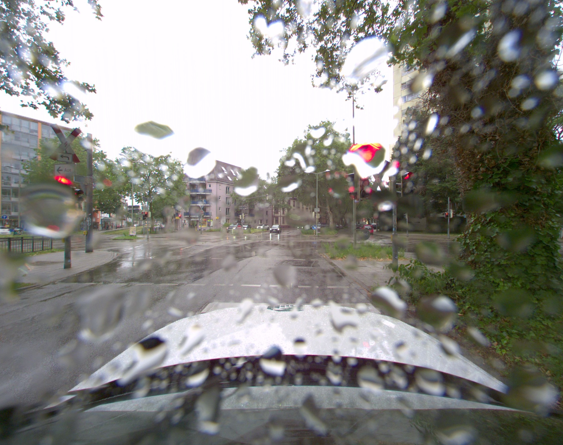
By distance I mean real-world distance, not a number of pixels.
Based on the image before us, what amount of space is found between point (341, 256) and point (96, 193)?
10.0 m

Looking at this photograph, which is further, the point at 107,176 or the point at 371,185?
the point at 107,176

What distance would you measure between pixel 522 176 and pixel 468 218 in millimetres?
17222

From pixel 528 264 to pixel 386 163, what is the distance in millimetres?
6990

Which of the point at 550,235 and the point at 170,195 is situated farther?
the point at 170,195

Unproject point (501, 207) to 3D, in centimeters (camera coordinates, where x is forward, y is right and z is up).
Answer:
(2437, 2454, 171)

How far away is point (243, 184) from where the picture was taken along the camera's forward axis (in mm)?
54481

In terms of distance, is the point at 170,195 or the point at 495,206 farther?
the point at 170,195

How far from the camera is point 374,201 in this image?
7020 millimetres

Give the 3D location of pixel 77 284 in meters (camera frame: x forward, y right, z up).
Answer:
(5.62, -5.23, -1.58)

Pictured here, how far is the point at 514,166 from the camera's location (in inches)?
905

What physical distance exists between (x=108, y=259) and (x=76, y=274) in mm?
3056

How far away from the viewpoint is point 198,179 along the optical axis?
52.7 meters

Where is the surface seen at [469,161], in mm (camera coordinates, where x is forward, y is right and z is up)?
(27581, 23718, 7595)

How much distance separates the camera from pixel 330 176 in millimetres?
36904

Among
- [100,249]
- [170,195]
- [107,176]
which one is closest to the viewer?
[100,249]

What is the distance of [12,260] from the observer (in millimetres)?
9927

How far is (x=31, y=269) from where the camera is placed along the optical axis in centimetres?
775

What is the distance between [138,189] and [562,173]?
5071 centimetres

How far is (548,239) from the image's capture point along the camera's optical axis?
2070 cm

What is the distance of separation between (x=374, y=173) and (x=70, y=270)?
10.5 metres

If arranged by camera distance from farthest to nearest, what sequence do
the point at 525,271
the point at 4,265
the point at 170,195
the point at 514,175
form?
1. the point at 170,195
2. the point at 514,175
3. the point at 4,265
4. the point at 525,271

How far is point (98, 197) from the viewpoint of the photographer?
8314mm
